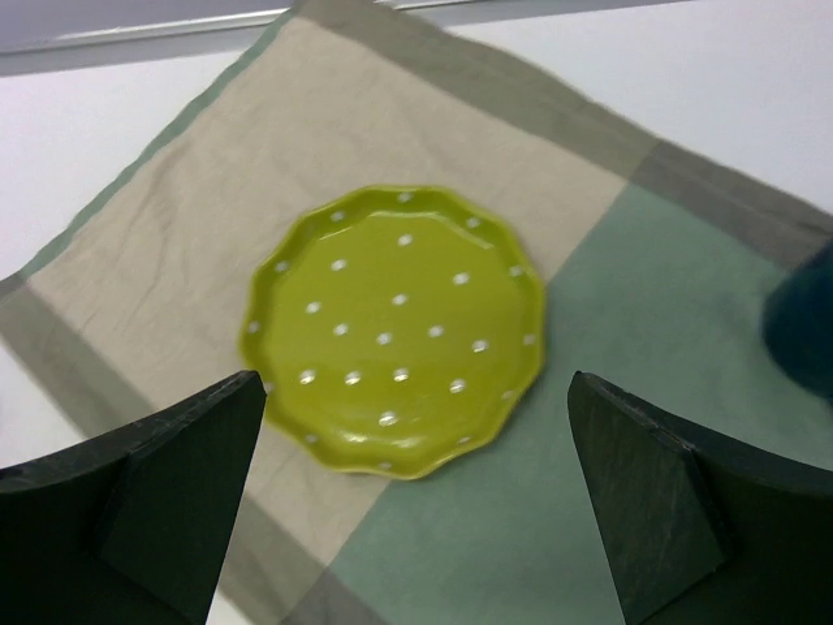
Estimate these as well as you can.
Where is the dark blue cup at (805,341) left-right relative to the gripper fingers, and how far in m? -> right by 0.205m
Can you tell how far the dark blue cup at (805,341) is from the camera in m? -> about 0.265m
